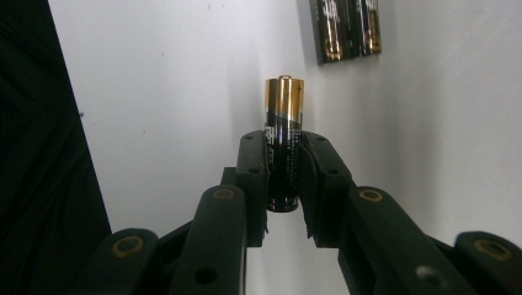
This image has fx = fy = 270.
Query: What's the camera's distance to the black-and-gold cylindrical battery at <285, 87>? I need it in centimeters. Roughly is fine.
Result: 10 cm
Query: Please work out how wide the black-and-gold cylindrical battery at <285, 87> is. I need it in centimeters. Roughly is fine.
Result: 1 cm
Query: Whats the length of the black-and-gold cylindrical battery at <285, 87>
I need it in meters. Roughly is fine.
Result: 0.05 m
